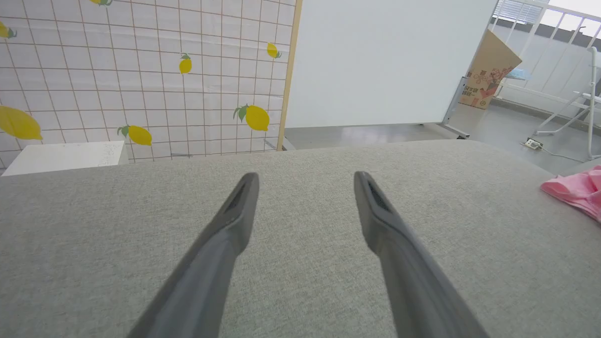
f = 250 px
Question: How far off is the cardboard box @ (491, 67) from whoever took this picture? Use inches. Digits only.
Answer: 90.8

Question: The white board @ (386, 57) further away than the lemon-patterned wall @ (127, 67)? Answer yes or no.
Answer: Yes.

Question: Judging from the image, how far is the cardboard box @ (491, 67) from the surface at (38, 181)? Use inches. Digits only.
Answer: 122.3

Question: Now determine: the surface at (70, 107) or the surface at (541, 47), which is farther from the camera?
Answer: surface at (541, 47)

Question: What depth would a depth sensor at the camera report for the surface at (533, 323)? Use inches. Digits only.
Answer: 6.2

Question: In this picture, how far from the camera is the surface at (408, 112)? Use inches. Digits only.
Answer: 50.8

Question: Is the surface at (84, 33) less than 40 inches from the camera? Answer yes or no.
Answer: Yes.

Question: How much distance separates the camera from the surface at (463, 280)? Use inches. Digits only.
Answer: 7.0

